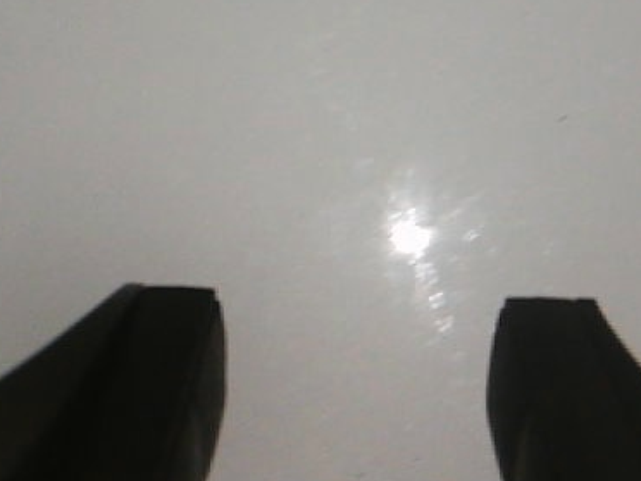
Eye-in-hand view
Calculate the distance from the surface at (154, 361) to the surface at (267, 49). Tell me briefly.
The distance is about 0.529 meters.
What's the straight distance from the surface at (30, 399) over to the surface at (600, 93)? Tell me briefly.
Roughly 0.503 meters in a straight line.
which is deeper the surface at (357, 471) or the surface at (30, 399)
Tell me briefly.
It would be the surface at (357, 471).
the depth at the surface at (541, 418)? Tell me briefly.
Depth: 0.090 meters.
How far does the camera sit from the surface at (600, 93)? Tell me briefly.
Somewhere near 0.531 meters.
